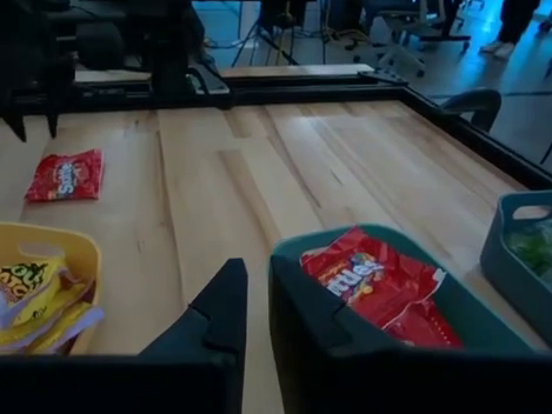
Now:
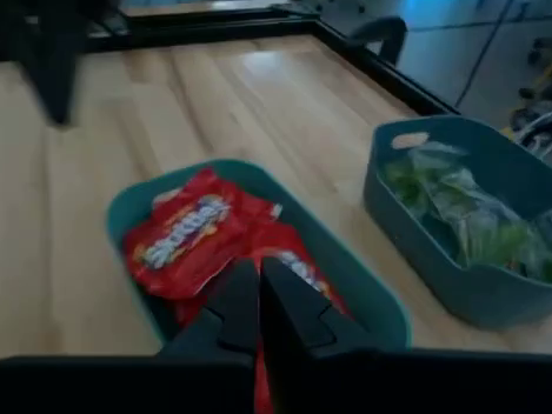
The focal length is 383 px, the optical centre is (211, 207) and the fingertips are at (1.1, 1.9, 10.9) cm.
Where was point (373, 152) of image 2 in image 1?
[498, 221]
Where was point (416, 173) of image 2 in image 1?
[546, 246]
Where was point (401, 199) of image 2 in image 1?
[531, 270]
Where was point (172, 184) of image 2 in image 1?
[324, 240]
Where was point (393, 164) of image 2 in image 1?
[517, 234]
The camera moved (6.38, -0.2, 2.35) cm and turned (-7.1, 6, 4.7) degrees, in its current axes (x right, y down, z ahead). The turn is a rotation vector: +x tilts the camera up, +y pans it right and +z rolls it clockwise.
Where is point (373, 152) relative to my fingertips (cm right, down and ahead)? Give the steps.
Same point in image 1: (498, 221)
Lens distortion: small
Without the rotation = (498, 221) rotated by (7.1, -6, -4.7) degrees = (440, 154)
Disparity in x = 440 − 373 = 67 px
Pixels from centre = 440 − 211 = 229 px
Depth = (focal length × move right − pixels from centre × move ahead) / disparity = (383 × 6.38 − 229 × 2.35) / 67 = (2443.54 − 538.15) / 67 = 1905.39 / 67 = 28.4 cm
Right of the camera = (x − centre x) × depth / focal length = (373 − 211) × 28.4 / 383 = 12.0 cm
Down from the camera = (y − centre y) × depth / focal length = (152 − 207) × 28.4 / 383 = -4.1 cm
Offset = (right, down, depth) − fingertips = (12.0, -4.1, 28.4) − (1.1, 1.9, 10.9) = (10.9, -6.0, 17.5) cm
Is that point where the fingertips would close? no
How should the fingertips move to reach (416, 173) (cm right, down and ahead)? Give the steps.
Same point in image 1: (546, 246)
Lens distortion: small
Without the rotation = (546, 246) rotated by (7.1, -6, -4.7) degrees = (481, 173)
Disparity in x = 481 − 416 = 65 px
Pixels from centre = 481 − 211 = 270 px
Depth = (focal length × move right − pixels from centre × move ahead) / disparity = (383 × 6.38 − 270 × 2.35) / 65 = (2443.54 − 634.5) / 65 = 1809.04 / 65 = 27.8 cm
Right of the camera = (x − centre x) × depth / focal length = (416 − 211) × 27.8 / 383 = 14.9 cm
Down from the camera = (y − centre y) × depth / focal length = (173 − 207) × 27.8 / 383 = -2.5 cm
Offset = (right, down, depth) − fingertips = (14.9, -2.5, 27.8) − (1.1, 1.9, 10.9) = (13.8, -4.4, 16.9) cm
Is that point where the fingertips would close? no
